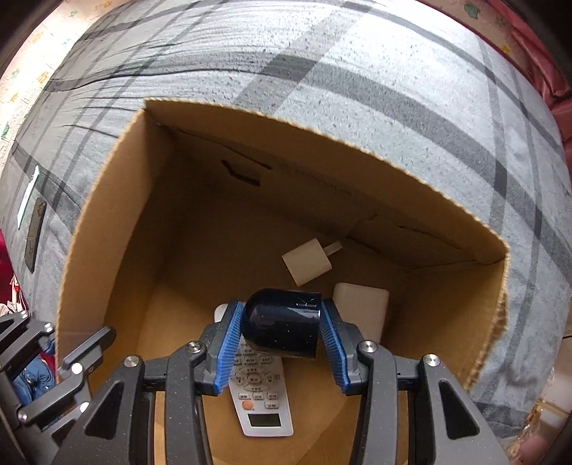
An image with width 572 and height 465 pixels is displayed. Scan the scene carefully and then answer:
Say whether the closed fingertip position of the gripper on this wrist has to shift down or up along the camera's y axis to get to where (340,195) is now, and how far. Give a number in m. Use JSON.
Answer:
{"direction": "up", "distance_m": 0.064}

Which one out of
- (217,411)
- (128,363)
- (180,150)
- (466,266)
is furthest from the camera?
(217,411)

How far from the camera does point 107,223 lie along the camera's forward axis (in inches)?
3.92

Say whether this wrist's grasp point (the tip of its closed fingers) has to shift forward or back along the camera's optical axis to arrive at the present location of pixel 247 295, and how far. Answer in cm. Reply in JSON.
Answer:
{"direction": "forward", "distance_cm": 4.9}

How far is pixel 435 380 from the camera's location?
53 mm

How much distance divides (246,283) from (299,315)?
86mm

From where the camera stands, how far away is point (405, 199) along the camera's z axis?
83 mm

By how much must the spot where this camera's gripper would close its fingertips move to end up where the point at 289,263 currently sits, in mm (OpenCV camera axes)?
(4, -26, 25)

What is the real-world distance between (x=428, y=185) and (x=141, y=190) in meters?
0.15

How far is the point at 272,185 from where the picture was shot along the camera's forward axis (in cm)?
13.8

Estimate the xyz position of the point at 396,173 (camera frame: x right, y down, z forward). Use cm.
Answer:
(4.3, -2.8, 7.2)

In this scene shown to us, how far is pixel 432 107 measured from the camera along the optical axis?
0.602 feet

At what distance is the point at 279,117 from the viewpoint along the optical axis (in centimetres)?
19.6

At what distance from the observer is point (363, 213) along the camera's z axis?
0.380 feet

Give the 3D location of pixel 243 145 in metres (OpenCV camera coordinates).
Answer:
(-0.020, -0.052, 0.102)

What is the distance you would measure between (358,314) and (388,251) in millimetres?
53

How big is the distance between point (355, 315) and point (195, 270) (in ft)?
0.45

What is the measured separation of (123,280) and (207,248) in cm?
7.9

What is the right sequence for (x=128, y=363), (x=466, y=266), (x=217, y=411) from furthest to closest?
(x=217, y=411) → (x=466, y=266) → (x=128, y=363)

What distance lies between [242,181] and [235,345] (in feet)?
0.36

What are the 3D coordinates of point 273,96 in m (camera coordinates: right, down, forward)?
(-0.009, -0.166, 0.200)

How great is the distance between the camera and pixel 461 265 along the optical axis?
10.2 cm

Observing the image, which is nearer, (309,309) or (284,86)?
(309,309)

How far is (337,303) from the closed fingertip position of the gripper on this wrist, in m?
0.05

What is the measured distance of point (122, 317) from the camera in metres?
0.14

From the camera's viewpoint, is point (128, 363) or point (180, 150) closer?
point (128, 363)
